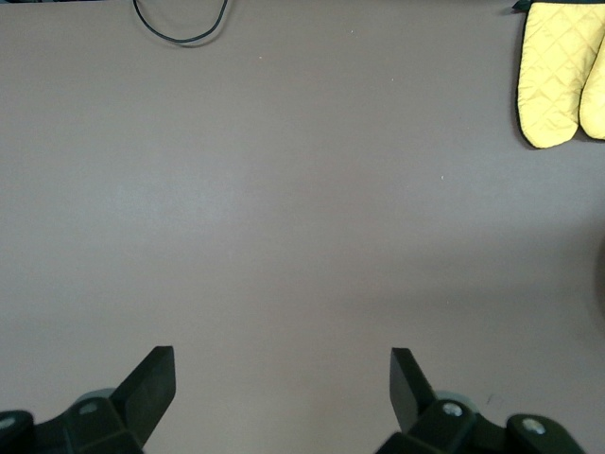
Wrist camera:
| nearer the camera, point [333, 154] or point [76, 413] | point [76, 413] |
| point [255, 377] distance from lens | 23.8 inches |
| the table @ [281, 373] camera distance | 23.8 inches |
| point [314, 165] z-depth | 23.6 inches |
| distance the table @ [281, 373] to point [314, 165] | 13.7 inches |
